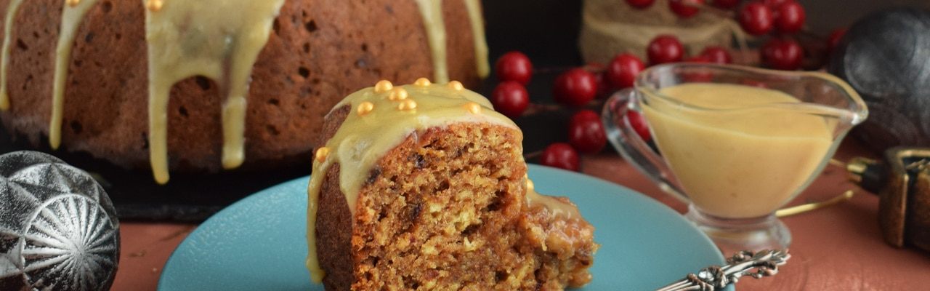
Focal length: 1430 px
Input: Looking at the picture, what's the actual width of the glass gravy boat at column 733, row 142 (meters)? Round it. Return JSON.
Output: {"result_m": 0.10}
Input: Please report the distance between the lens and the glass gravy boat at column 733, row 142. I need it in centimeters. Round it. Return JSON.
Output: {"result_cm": 60}
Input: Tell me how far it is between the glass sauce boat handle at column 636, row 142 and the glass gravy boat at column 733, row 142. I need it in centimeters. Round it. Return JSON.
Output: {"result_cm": 7}
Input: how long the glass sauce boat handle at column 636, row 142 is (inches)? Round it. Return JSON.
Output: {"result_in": 2}
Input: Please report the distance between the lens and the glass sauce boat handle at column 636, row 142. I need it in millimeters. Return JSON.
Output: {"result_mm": 666}
